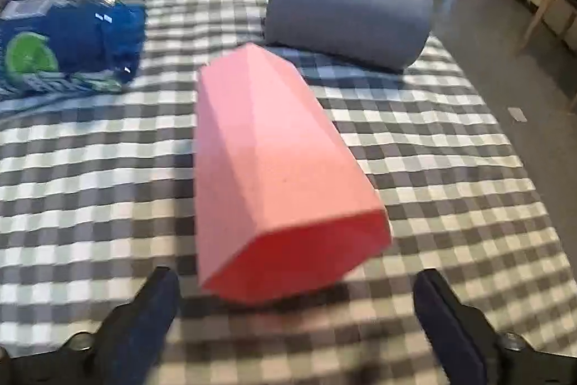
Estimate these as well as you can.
Q: If a torch held at the camera lights two identical objects, which ends up lit more strongly, the pink faceted cup or the grey cylinder at pixel <348, 14>?
A: The pink faceted cup
Q: If you covered the right half of this photo with your hand, would most of the blue plastic bottle at pixel <64, 39> still be visible?
A: Yes
Q: If a scanner read the photo column by column starting from the right, which would it reach first: the grey cylinder at pixel <348, 14> or the blue plastic bottle at pixel <64, 39>?
A: The grey cylinder
Q: A gripper starting at the camera moves straight at a fixed speed. Which of the pink faceted cup or the grey cylinder at pixel <348, 14> takes less time to reach?
A: The pink faceted cup
Q: If you read the image row by row starting at the top edge, which of the blue plastic bottle at pixel <64, 39> or the pink faceted cup comes up first?
A: The blue plastic bottle
